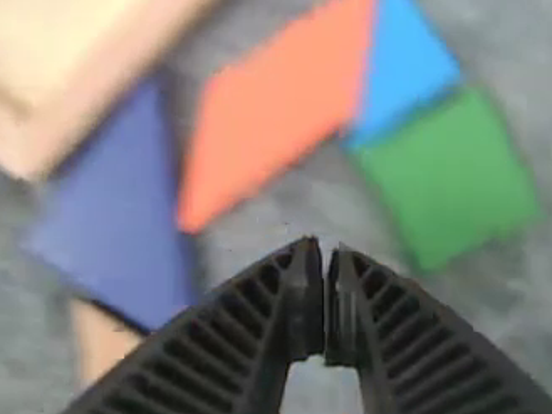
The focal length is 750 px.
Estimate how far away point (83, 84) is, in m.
0.171
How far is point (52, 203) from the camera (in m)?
0.169
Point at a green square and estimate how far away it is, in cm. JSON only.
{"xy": [445, 178], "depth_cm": 18.5}
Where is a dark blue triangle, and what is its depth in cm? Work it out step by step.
Location: (123, 220)
Edge pixels: (80, 147), (194, 249)
Apparent size = sqrt((194 - 80)**2 + (249 - 147)**2) = 153 px
True size ~ 3.4 cm
Distance = focal length * true size / apparent size = 750 * 3.4 / 153 = 16.7 cm
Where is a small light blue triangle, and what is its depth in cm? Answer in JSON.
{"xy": [408, 54], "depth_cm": 18.6}
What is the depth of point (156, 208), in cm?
17.2
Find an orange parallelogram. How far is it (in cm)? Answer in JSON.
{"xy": [274, 101], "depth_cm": 17.9}
